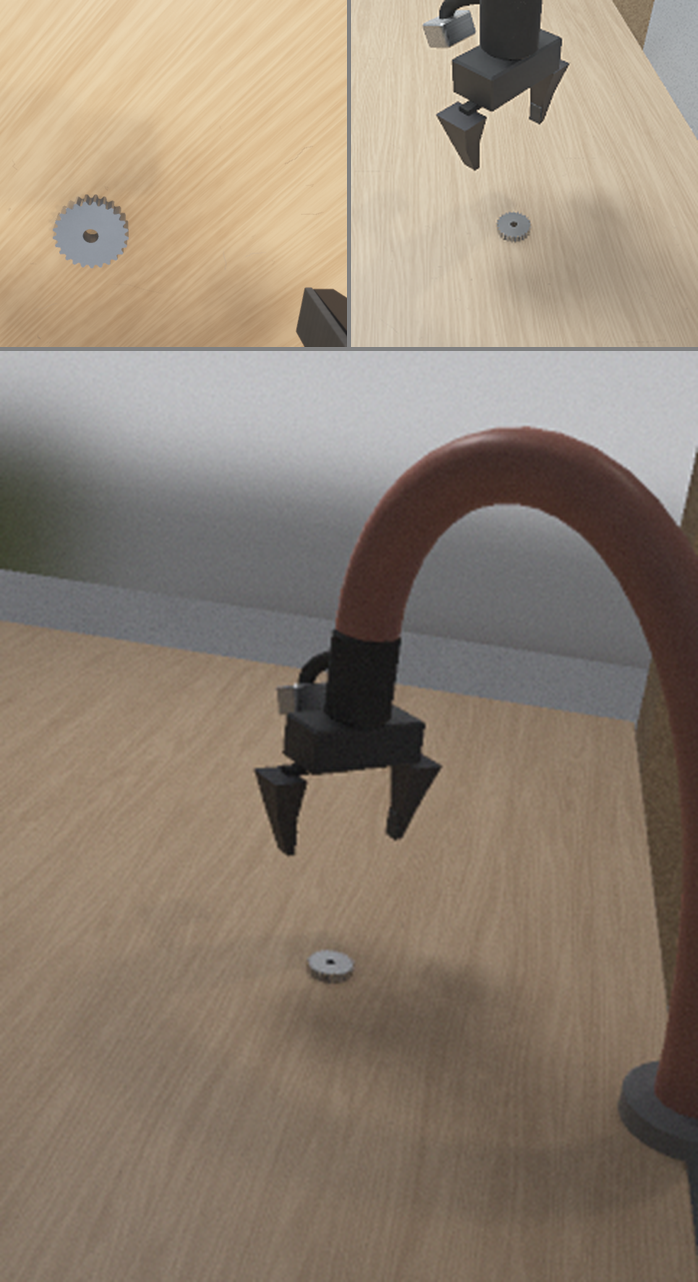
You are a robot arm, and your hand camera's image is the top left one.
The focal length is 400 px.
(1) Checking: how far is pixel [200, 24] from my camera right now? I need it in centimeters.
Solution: I'd say 16.9 cm.
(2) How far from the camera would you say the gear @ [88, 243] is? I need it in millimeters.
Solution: 192 mm, roughly.
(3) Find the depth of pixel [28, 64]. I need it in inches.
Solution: It's about 6.6 in away.
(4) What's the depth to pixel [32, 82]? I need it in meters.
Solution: The camera is 0.170 m from pixel [32, 82].
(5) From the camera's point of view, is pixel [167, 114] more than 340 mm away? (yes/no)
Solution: No.
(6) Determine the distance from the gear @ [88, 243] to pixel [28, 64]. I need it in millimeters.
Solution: ~88 mm
